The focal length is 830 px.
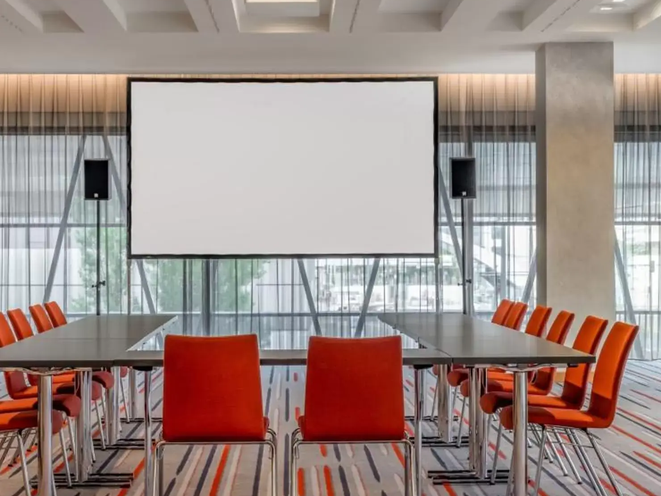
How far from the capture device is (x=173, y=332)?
10095 mm

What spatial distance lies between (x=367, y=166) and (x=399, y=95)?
2.46ft

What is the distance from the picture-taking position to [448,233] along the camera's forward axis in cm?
1082

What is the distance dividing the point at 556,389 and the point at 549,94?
10.1 ft

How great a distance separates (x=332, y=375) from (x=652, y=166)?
810cm

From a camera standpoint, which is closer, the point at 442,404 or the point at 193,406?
the point at 193,406

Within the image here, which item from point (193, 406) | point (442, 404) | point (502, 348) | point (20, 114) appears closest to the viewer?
point (193, 406)

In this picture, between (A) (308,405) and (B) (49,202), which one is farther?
(B) (49,202)

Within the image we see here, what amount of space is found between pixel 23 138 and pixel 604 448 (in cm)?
778

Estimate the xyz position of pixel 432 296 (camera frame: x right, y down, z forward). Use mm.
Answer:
(1284, 627, 10748)

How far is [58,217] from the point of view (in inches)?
410

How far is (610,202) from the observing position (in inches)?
353

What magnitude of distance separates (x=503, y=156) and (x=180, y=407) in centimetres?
762

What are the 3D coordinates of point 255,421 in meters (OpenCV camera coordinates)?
(-0.37, 0.84, 4.01)

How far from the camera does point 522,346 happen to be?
15.9 ft

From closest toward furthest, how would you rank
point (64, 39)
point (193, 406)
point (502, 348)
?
point (193, 406) < point (502, 348) < point (64, 39)

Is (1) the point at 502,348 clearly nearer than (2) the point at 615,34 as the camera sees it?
Yes

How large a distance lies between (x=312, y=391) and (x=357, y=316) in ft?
21.9

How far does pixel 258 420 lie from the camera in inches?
158

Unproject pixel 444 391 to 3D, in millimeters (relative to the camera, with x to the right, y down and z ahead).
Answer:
(805, 1023, 6009)

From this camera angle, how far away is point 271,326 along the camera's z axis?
34.9ft

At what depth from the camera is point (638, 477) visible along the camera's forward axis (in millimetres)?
5316

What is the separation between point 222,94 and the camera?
325 inches
